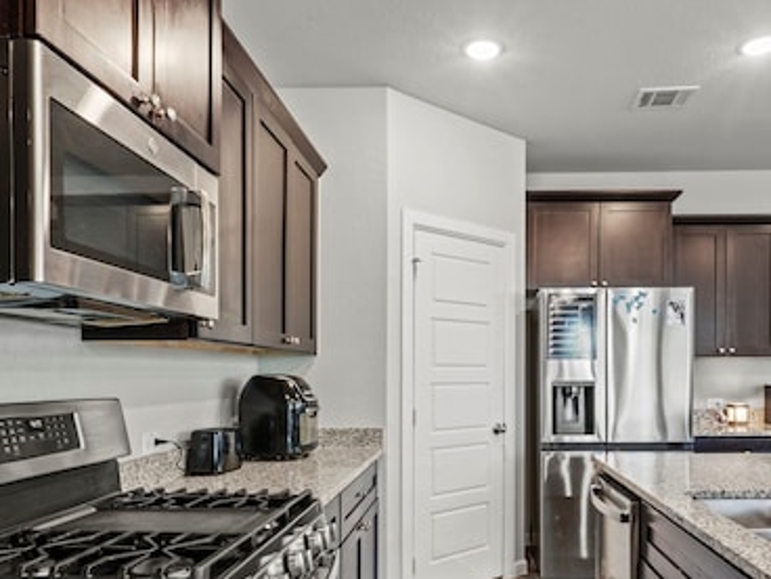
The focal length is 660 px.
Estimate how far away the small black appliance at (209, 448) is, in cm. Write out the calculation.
Endpoints: (184, 451), (240, 451)
Actual size ≈ 20.5 cm
Apparent size = 240 − 184 = 56 px
Distance = focal length × actual size / apparent size = 660 × 20.5 / 56 = 241.6 cm
